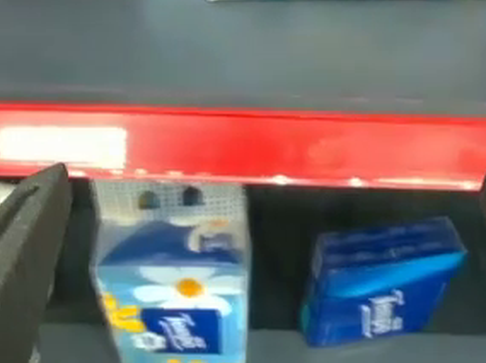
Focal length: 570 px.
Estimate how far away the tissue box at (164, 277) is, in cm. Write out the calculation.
True span ≈ 13.5 cm
Edges: (92, 275), (247, 280)
Span in pixels = √((247 − 92)² + (280 − 275)²) = 155 px
Depth = focal length × true span ÷ span in pixels = 570 × 13.5 ÷ 155 = 49.6 cm
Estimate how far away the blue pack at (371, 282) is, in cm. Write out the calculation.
True span ≈ 15.4 cm
Edges: (307, 292), (457, 270)
Span in pixels = √((457 − 307)² + (292 − 270)²) = 152 px
Depth = focal length × true span ÷ span in pixels = 570 × 15.4 ÷ 152 = 57.8 cm
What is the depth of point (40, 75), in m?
0.305
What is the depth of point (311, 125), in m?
0.295
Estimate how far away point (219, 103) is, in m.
0.298
